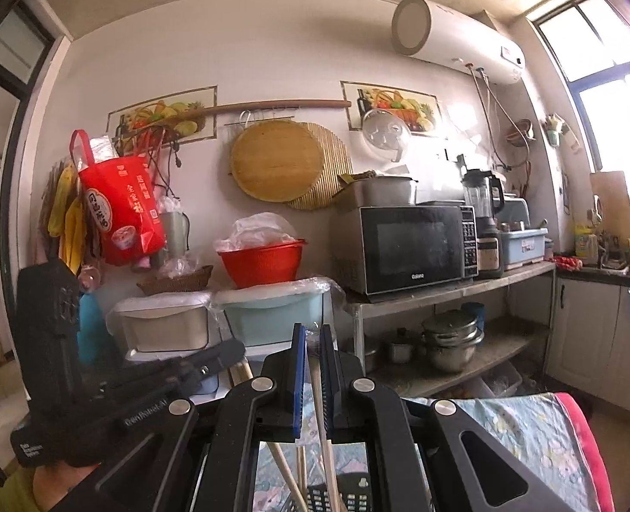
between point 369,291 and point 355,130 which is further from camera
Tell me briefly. Of point 369,291 and point 355,130, the more distant from the viewpoint is point 355,130.
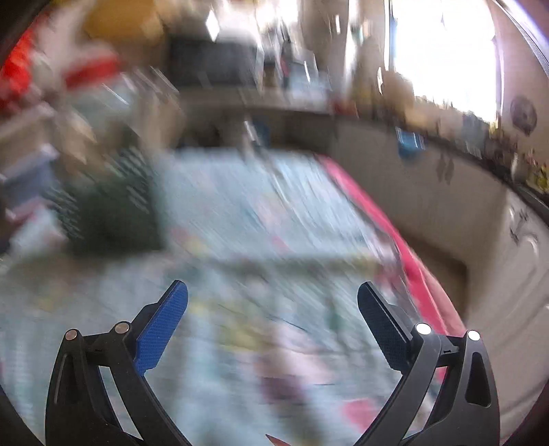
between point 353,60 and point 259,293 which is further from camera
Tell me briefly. Of point 353,60 and point 259,293, the more distant from the viewpoint is point 353,60.
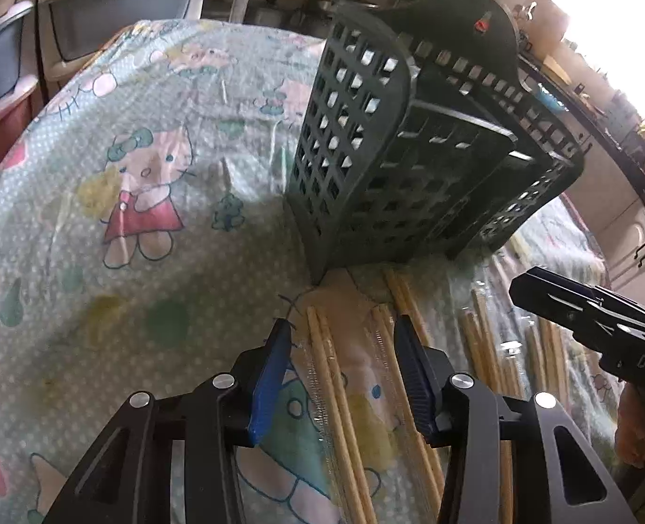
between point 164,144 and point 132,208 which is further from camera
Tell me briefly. Of point 164,144 and point 132,208, the more distant from the viewpoint is point 164,144.
